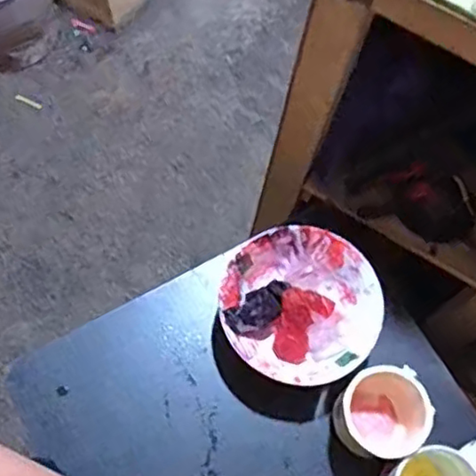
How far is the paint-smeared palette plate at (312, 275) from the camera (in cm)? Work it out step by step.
Edge pixels: (218, 306), (384, 306)
Real size ≈ 16.5 cm
Size in pixels = 384 − 218 = 166 px
Focal length ≈ 630 px
Depth = focal length × real size / size in pixels = 630 × 16.5 / 166 = 62.6 cm
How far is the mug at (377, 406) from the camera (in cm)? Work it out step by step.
Edge pixels: (332, 412), (435, 412)
Real size ≈ 9.7 cm
Size in pixels = 435 − 332 = 103 px
Depth = focal length × real size / size in pixels = 630 × 9.7 / 103 = 59.3 cm
